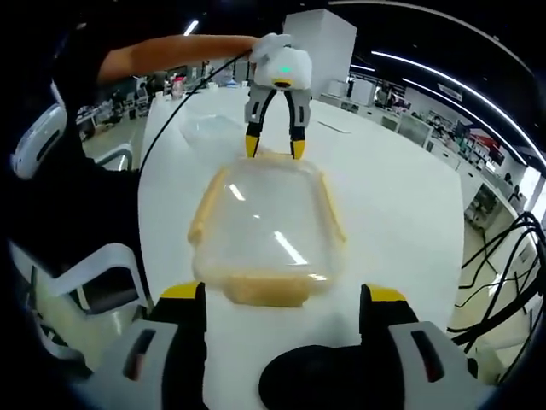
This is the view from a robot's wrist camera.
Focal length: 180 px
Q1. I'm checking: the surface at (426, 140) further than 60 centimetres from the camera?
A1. Yes.

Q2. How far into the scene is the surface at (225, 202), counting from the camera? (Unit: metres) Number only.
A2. 0.211

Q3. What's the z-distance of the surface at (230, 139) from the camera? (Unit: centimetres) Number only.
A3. 36.7

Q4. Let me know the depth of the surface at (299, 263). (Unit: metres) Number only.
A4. 0.161

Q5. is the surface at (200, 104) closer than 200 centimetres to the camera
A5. Yes.

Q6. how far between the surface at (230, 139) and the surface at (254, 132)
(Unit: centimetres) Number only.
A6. 13.3

